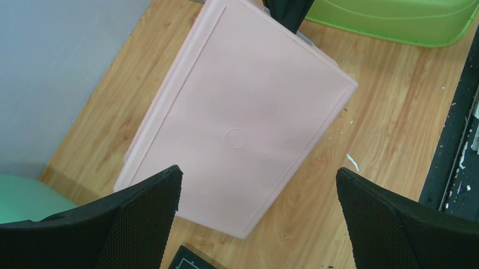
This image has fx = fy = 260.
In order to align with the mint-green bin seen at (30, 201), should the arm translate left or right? Left
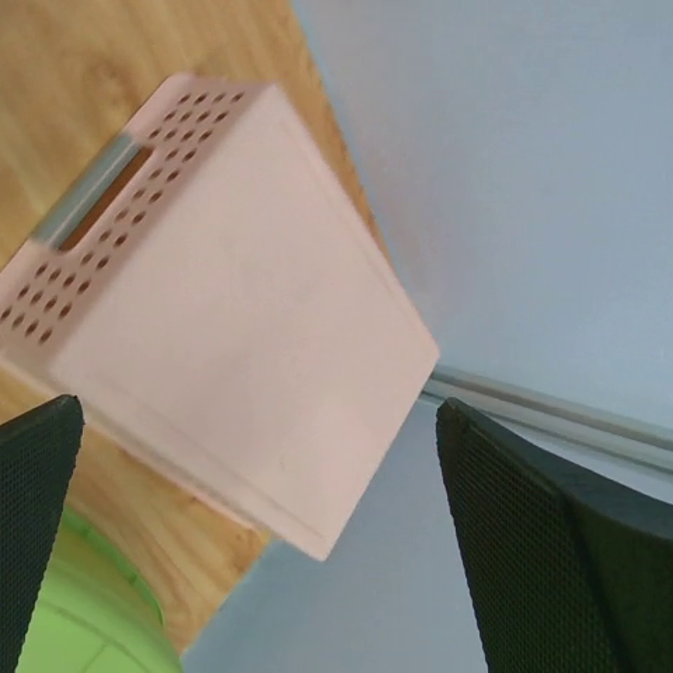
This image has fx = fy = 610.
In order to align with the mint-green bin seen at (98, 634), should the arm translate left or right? Left
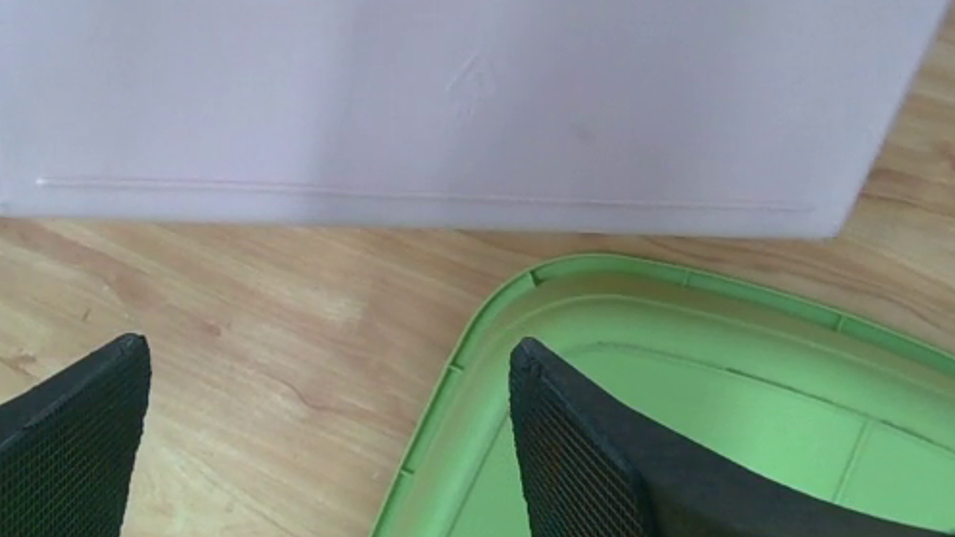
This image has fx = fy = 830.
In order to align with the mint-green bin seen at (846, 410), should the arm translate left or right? Right
